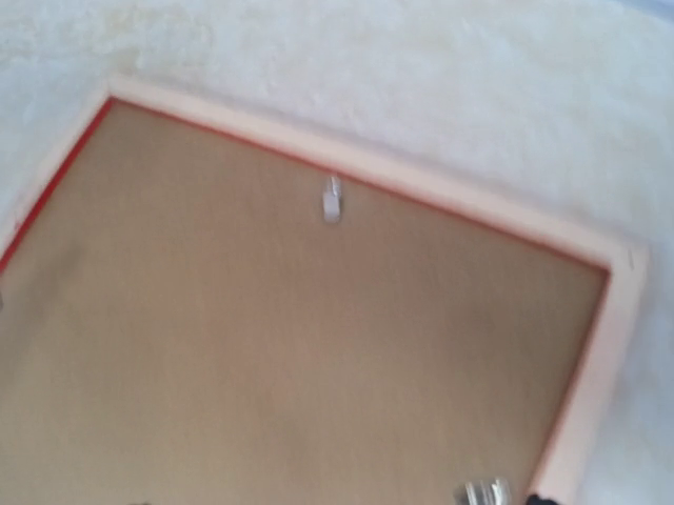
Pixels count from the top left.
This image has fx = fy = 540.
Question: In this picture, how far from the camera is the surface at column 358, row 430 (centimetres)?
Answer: 23.4 cm

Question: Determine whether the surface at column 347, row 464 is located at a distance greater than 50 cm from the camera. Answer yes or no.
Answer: no

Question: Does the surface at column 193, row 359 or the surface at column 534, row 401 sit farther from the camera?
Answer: the surface at column 193, row 359

